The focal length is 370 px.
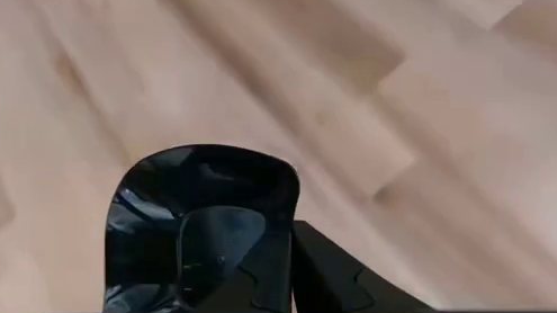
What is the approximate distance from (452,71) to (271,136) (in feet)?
0.37

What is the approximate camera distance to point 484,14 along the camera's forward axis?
227 millimetres

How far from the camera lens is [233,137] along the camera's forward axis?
23.3cm

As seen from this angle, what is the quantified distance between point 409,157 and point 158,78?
181 millimetres

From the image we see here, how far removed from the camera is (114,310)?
12.2cm

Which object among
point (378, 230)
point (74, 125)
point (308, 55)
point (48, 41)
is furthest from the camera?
point (48, 41)

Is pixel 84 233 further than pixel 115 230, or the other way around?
pixel 84 233

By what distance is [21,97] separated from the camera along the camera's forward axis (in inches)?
11.59

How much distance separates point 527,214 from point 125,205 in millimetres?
183

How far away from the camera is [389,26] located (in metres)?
0.24

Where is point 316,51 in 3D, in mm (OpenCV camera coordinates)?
(25, -69, 244)

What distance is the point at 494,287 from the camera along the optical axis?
17.2 centimetres

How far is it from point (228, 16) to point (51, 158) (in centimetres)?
16.9

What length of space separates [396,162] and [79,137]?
221 mm

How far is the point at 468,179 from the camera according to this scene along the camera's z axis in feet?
0.63

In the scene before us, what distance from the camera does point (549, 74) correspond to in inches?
8.03

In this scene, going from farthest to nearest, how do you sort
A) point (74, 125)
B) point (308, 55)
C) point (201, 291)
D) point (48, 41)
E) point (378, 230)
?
point (48, 41) → point (74, 125) → point (308, 55) → point (378, 230) → point (201, 291)

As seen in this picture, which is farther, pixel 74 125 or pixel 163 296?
pixel 74 125

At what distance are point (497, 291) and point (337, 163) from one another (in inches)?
3.87

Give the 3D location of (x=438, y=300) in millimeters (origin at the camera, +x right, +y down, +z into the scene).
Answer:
(76, 68, 175)

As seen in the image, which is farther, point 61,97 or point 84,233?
point 61,97

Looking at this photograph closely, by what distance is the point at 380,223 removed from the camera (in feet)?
0.64

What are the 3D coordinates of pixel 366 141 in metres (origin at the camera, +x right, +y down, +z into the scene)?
(0.050, -0.008, 0.213)
